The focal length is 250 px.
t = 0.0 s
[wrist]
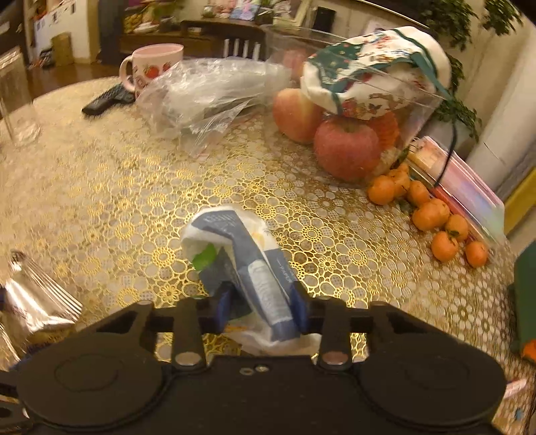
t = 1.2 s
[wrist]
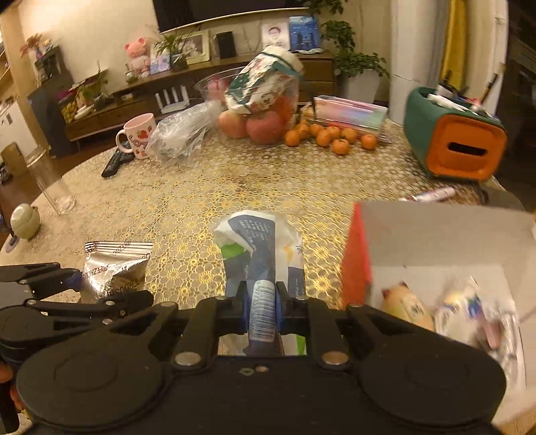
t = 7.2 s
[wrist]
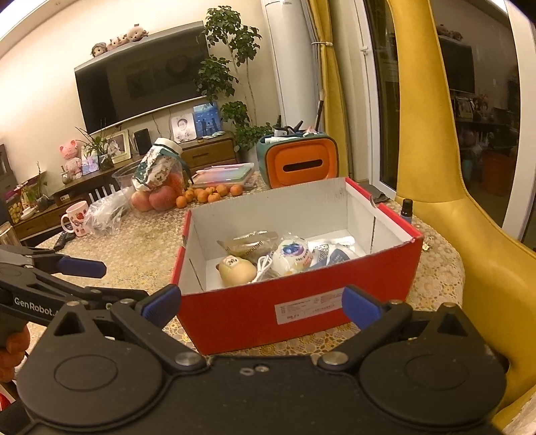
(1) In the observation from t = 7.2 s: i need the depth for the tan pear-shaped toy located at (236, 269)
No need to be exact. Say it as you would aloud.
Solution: thirty-four centimetres
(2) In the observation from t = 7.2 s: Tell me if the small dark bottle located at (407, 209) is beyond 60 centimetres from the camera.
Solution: no
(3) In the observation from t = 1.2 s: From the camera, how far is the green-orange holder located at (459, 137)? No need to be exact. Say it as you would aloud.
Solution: thirty centimetres
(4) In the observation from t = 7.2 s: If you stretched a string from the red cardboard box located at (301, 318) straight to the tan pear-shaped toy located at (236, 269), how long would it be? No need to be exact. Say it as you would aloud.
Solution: twelve centimetres
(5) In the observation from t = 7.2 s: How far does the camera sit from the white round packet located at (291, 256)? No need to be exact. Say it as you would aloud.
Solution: thirty-five centimetres
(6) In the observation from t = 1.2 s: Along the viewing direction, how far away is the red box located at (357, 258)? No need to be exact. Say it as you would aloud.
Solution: twenty centimetres
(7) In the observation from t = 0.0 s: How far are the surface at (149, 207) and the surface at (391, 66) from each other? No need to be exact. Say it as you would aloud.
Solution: twenty-eight centimetres
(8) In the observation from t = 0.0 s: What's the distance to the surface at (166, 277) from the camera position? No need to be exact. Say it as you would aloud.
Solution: eighteen centimetres
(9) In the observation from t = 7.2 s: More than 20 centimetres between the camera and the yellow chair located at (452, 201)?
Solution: yes
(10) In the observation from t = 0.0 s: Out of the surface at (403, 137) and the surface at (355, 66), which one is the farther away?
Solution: the surface at (403, 137)
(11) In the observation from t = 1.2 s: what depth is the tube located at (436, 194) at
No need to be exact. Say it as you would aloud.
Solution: thirty-four centimetres
